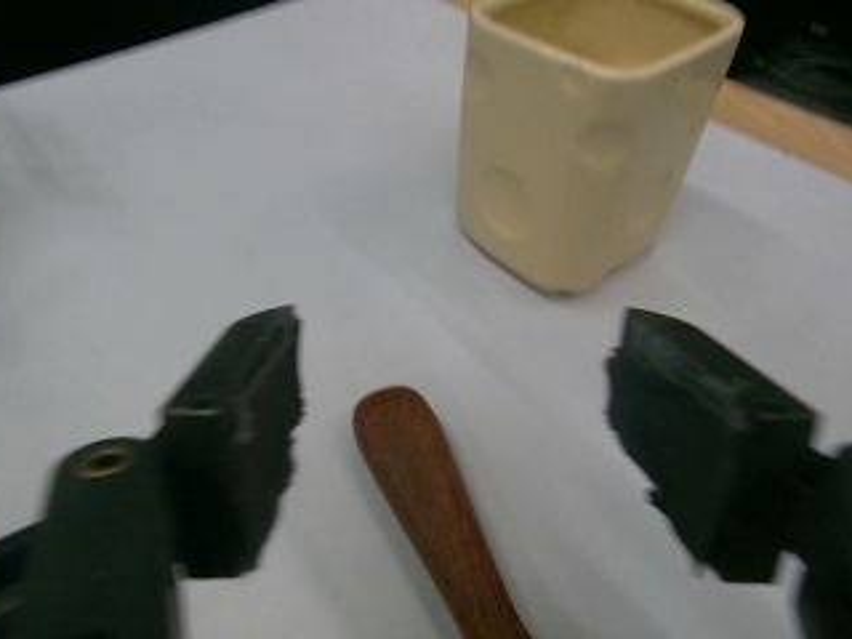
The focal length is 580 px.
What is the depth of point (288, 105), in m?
0.387
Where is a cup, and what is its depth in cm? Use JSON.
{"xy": [592, 73], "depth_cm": 18.5}
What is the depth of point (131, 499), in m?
0.061
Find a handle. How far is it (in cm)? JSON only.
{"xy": [406, 448], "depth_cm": 20.1}
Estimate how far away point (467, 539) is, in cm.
18.2
